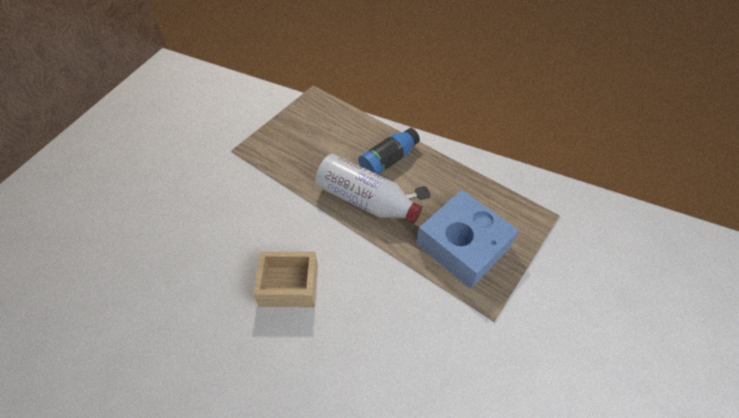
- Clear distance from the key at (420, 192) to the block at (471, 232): 4.3 cm
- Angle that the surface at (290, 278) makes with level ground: 0 deg
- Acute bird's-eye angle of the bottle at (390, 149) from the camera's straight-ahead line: 48 deg
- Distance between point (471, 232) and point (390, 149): 19.0 cm
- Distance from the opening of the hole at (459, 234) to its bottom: 4.0 cm
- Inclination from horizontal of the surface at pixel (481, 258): 0 deg
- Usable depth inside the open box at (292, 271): 3.2 cm
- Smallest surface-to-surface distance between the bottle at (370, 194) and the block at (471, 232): 1.8 cm
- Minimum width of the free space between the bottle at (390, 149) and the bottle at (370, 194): 1.0 cm
